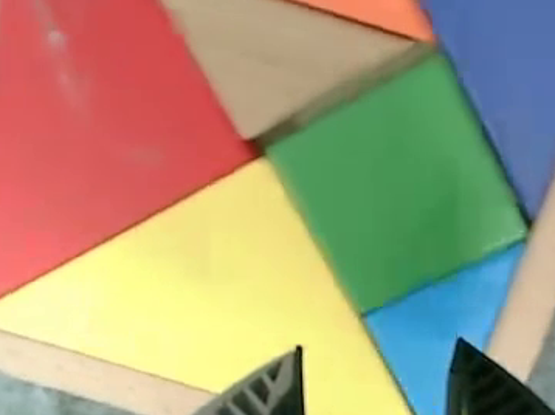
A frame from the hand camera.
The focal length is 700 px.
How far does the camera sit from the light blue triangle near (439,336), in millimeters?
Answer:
Approx. 135 mm.
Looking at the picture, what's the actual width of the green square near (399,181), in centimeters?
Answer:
Approx. 3.5 cm.
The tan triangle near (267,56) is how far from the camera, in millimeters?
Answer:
Approx. 118 mm.
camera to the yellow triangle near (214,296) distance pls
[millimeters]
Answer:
Approx. 133 mm.
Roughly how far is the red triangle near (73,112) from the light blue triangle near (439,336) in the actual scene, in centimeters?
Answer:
Approx. 7.8 cm.
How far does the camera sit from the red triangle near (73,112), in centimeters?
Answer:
Approx. 12.5 cm.
